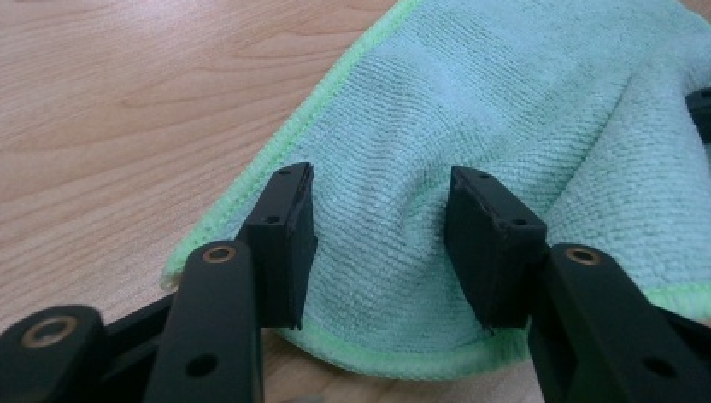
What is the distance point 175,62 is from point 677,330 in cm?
15.0

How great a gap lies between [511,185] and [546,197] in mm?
12

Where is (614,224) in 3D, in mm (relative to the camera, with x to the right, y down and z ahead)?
(61, 5, 87)

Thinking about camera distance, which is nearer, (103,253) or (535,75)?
(103,253)

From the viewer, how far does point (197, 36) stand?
0.435ft

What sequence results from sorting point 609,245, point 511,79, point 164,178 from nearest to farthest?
1. point 609,245
2. point 164,178
3. point 511,79

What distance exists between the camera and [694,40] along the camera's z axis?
164 millimetres

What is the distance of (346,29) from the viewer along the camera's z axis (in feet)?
0.48

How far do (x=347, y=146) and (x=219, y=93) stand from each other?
0.05 metres

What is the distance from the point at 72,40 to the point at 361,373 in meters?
0.14

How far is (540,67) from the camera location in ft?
0.48

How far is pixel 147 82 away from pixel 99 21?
32 millimetres

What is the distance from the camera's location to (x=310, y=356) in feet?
0.31

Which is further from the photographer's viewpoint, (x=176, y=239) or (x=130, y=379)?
(x=176, y=239)

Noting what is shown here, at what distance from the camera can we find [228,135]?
0.12 m

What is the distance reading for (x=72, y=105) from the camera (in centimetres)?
11.5

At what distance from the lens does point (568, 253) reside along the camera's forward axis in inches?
2.79

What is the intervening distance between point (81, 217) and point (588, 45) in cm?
20.0

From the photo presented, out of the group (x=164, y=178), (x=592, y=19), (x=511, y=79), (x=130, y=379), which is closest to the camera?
(x=130, y=379)

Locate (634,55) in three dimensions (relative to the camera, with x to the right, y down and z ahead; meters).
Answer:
(0.122, -0.064, 0.161)

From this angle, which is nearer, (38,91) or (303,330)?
(303,330)

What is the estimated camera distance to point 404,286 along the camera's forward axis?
0.310ft

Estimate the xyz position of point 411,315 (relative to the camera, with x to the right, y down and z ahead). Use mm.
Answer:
(14, 29, 93)
